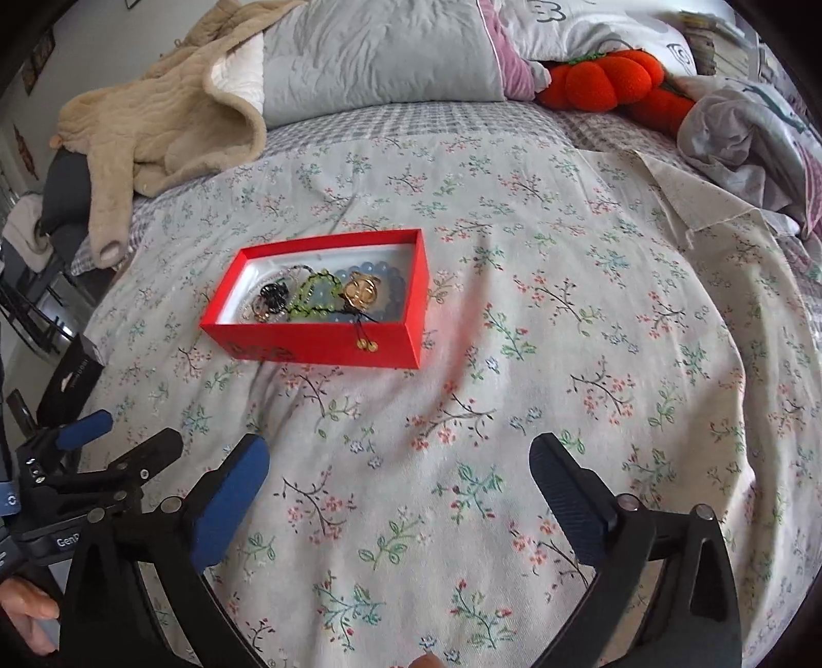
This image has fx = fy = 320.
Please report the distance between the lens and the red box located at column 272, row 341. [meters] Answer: 0.232 m
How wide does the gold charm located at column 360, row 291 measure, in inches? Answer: 1.0 in
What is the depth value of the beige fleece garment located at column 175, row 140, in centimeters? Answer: 62.9 cm
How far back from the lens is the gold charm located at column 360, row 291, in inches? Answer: 8.9 in
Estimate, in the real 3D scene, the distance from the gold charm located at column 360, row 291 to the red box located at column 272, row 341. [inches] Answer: 3.1 in
